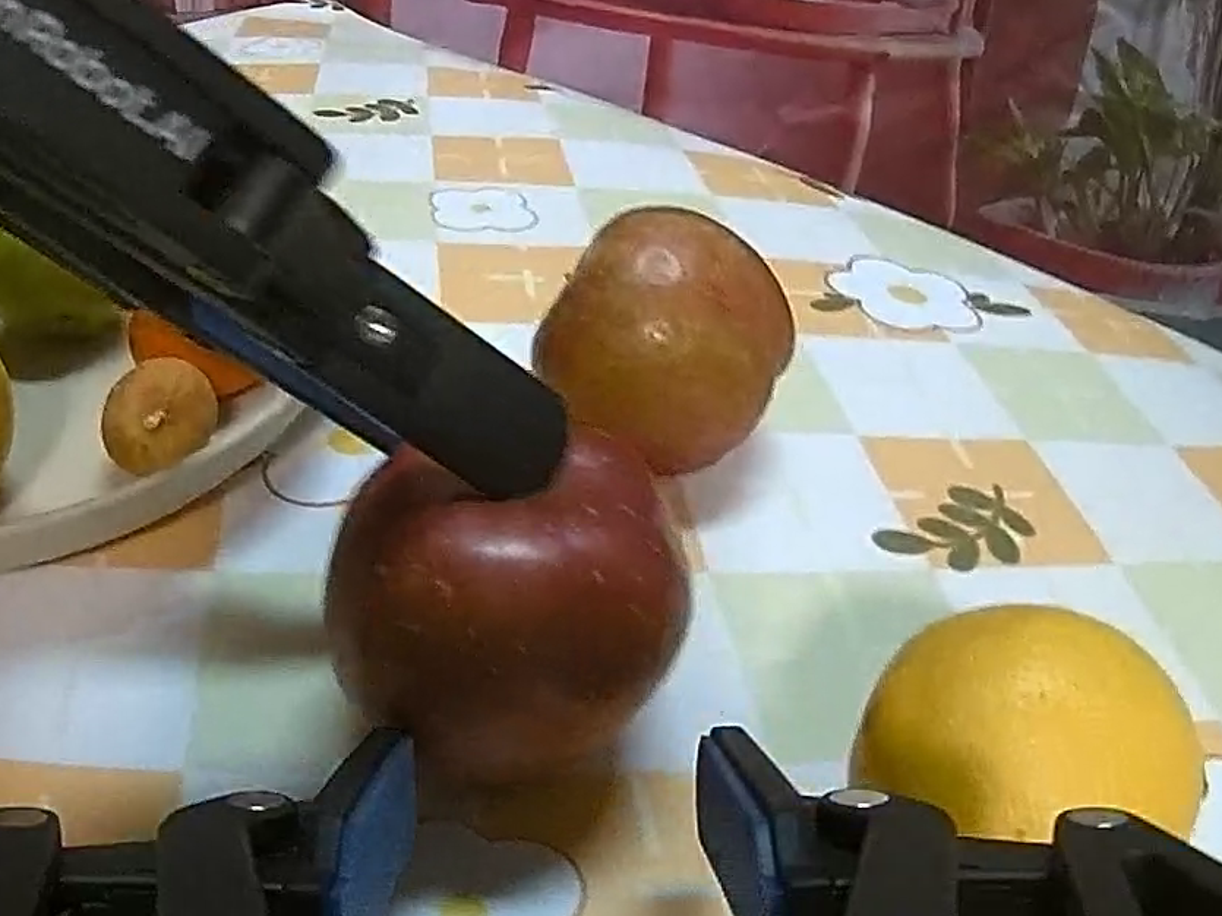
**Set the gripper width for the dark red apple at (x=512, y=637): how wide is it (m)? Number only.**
0.055

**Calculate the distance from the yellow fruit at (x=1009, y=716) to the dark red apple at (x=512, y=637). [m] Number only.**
0.074

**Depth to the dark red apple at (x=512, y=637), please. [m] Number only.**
0.150

